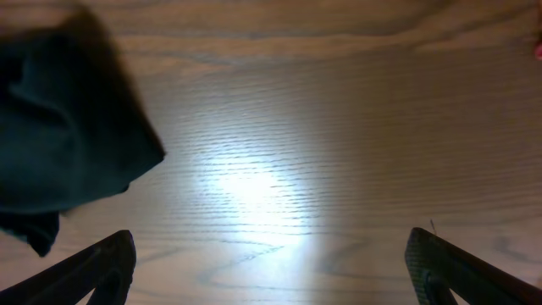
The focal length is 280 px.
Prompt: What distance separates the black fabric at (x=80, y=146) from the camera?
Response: approx. 19.6 centimeters

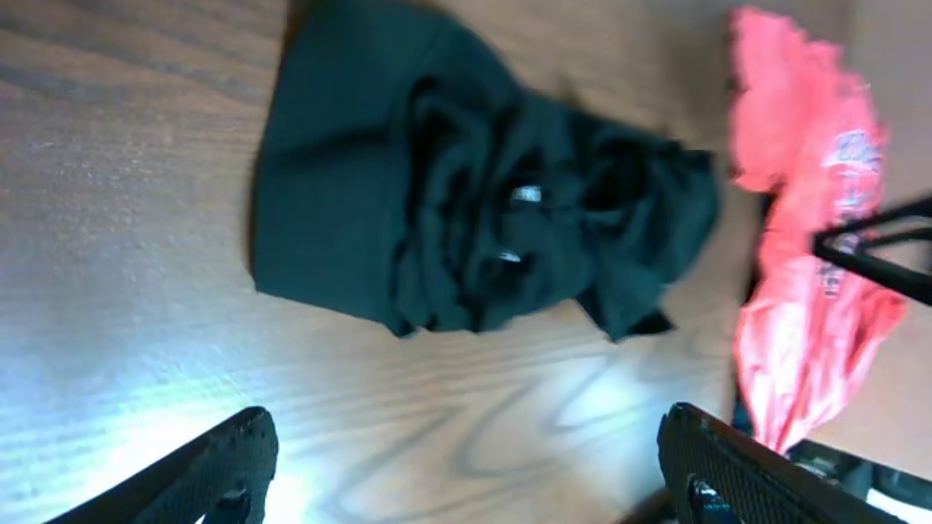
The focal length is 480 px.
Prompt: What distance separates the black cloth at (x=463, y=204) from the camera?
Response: approx. 25.0 centimeters

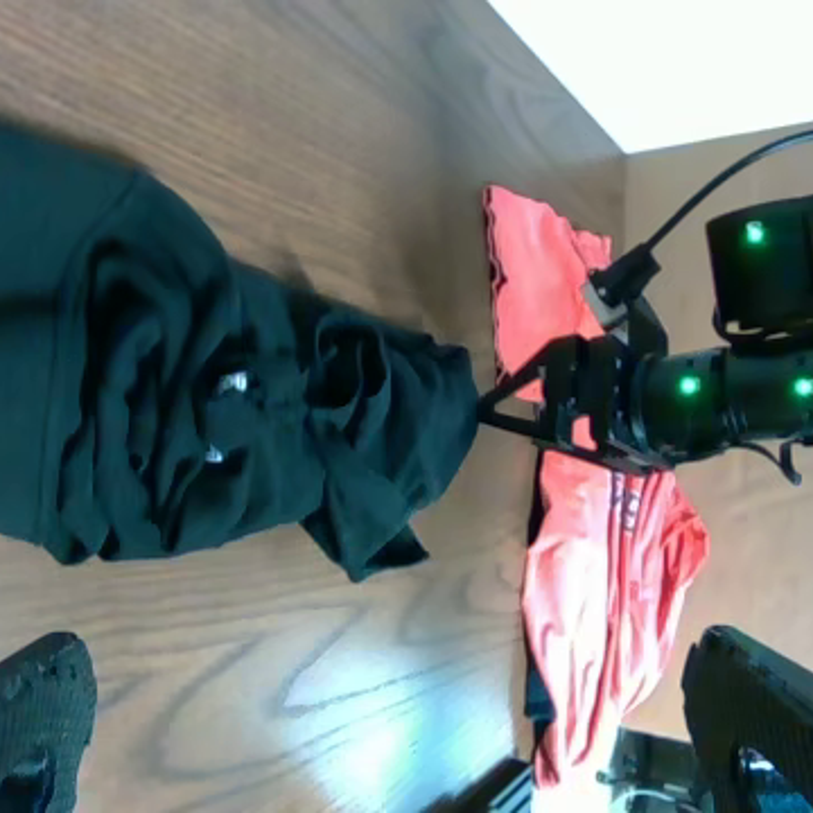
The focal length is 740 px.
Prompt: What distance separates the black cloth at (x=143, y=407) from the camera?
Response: approx. 31.4 centimeters

